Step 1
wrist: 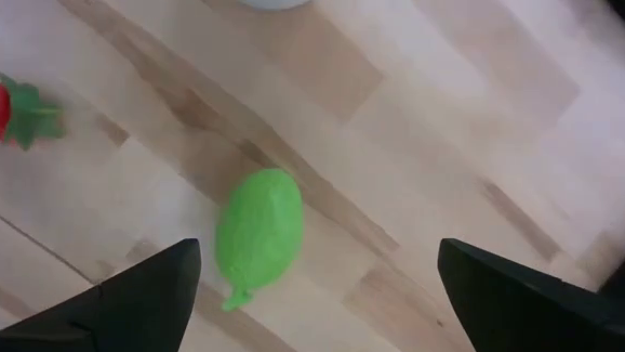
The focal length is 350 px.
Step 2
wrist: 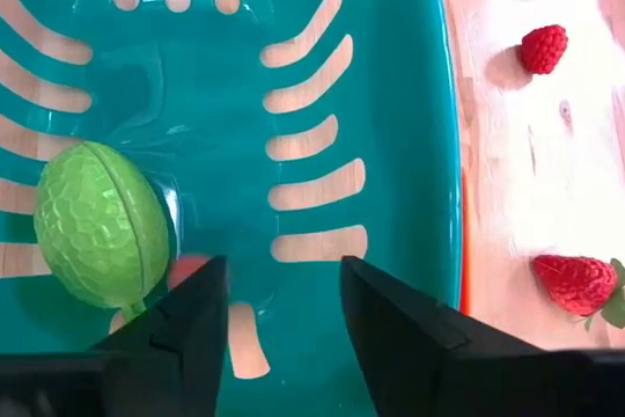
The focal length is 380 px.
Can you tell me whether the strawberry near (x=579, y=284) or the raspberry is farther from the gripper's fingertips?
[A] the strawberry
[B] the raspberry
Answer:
B
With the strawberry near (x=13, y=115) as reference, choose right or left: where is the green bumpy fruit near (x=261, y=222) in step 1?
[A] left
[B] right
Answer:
B
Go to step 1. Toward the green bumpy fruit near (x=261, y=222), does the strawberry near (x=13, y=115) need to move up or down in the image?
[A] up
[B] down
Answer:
B
